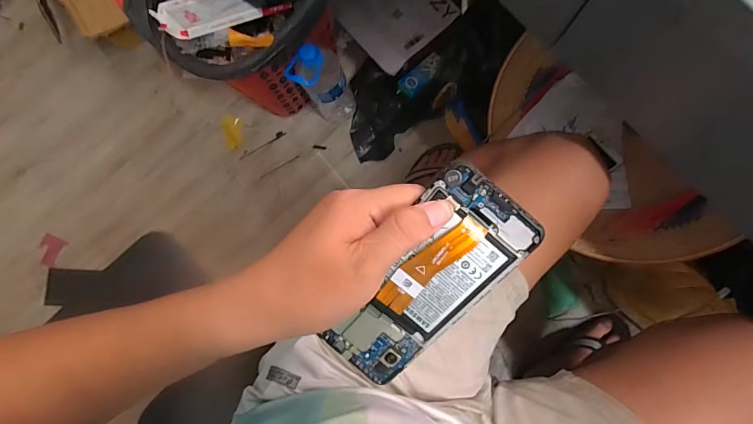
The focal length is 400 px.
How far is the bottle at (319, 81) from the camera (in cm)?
83.8
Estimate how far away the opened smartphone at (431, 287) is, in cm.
26.3
